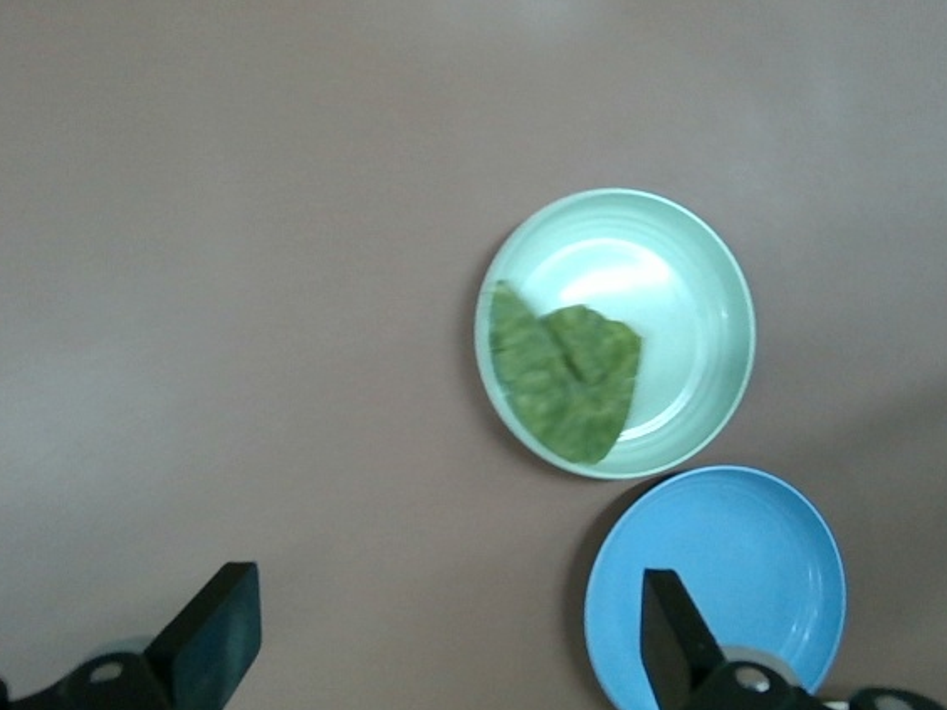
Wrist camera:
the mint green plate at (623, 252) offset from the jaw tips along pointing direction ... 0.330 metres
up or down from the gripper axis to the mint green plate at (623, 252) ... Up
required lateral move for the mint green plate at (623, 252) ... Right
